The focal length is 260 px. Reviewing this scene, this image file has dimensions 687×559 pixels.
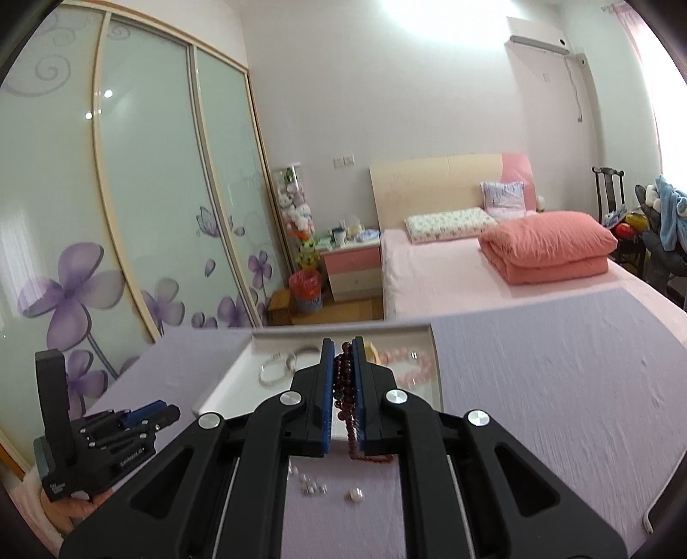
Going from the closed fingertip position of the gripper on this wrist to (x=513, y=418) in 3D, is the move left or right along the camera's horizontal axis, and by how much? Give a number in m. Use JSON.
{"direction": "right", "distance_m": 0.198}

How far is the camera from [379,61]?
1708 mm

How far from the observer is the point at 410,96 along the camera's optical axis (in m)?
1.81

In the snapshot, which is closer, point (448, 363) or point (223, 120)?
point (448, 363)

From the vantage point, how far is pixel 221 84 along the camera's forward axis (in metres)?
1.46

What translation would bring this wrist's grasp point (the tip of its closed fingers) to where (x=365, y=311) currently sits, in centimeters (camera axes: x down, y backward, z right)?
(20.6, -186.2, 16.9)

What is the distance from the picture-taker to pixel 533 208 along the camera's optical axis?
1854 mm

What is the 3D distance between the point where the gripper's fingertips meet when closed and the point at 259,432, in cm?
7.5

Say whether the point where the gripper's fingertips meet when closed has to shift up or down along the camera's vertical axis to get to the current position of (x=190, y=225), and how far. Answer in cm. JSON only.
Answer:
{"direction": "up", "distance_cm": 32.9}

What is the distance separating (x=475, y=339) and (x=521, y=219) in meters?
1.19

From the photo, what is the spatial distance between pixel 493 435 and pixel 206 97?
2023 mm

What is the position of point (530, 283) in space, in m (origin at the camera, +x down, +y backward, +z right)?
(0.016, -1.016, 0.876)

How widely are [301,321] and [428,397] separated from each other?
1.80 meters

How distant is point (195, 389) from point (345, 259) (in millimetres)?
1737

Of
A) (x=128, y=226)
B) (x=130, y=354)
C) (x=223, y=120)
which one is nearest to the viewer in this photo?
(x=130, y=354)

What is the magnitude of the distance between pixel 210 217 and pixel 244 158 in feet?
2.33

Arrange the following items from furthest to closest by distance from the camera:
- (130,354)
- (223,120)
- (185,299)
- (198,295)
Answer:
(223,120) > (198,295) > (185,299) > (130,354)

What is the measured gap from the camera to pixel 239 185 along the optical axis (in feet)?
5.74

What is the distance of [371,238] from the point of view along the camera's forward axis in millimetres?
2077

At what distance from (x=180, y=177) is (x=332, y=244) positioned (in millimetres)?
1282

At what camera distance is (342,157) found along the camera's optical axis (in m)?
2.10

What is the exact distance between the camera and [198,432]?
0.06 meters

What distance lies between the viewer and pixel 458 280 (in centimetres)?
122.1

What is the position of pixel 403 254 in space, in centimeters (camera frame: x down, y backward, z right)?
(-16.2, -166.9, 38.9)

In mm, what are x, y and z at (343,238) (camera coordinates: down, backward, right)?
(-337, -2136, 6)

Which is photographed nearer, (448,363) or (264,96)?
(448,363)

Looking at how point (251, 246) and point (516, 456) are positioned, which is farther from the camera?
point (251, 246)
